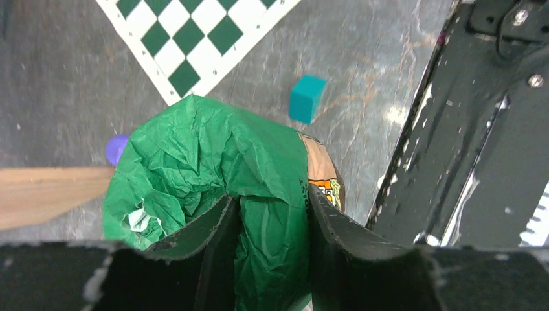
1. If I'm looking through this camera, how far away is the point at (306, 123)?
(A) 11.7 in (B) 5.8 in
(A)
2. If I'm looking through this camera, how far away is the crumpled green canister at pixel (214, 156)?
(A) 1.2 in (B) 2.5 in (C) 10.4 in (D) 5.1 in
(D)
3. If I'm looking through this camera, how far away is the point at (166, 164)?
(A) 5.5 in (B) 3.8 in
(A)
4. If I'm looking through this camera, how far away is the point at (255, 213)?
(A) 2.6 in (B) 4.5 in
(B)
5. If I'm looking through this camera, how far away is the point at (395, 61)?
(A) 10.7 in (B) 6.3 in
(A)
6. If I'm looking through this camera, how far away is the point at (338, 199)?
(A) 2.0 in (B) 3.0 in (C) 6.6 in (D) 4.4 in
(C)
